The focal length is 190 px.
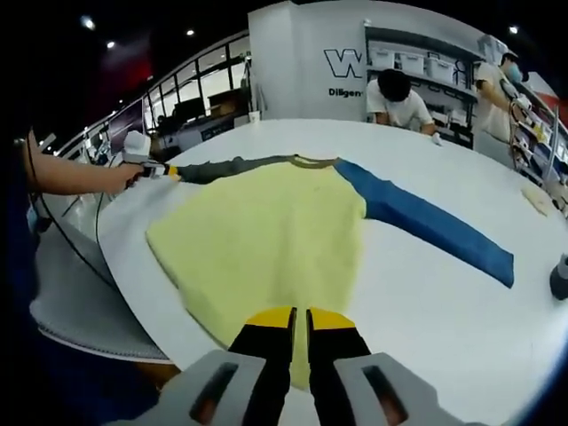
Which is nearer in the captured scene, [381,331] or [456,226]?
[381,331]

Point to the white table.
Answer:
(426, 293)

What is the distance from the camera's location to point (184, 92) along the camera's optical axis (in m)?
3.392

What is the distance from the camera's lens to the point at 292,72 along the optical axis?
2001 mm

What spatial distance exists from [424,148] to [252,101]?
97.12 inches

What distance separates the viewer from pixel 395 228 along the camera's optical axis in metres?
0.257

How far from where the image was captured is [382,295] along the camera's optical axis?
0.179 metres

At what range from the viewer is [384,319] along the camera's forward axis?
15.6 cm

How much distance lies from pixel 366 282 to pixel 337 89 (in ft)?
9.204

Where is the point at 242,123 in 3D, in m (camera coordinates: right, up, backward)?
(-0.777, 1.462, -2.447)

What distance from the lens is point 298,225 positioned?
0.272 meters

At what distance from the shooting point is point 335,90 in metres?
2.151

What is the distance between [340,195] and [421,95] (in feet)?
8.669

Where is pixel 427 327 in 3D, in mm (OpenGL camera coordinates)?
(139, -110, -138)

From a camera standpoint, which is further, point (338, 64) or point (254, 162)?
point (338, 64)

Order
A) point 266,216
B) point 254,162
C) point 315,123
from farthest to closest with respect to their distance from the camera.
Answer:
point 315,123, point 254,162, point 266,216

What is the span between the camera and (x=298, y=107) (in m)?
2.351

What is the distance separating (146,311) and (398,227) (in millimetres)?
383
